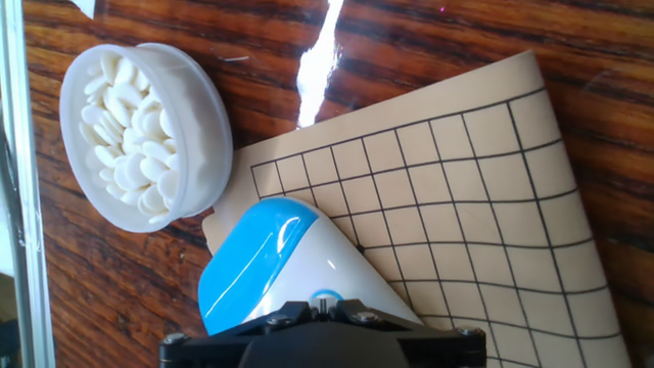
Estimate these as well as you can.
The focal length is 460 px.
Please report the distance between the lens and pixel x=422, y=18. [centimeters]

It's about 23 centimeters away.

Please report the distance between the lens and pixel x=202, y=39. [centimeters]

Maybe 32 centimeters.

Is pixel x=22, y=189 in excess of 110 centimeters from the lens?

no

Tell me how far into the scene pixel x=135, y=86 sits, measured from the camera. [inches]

It's roughly 12 inches from the lens.

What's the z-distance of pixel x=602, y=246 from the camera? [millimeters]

Depth: 216 millimeters.

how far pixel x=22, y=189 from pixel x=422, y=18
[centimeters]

Roughly 48 centimeters in a straight line.

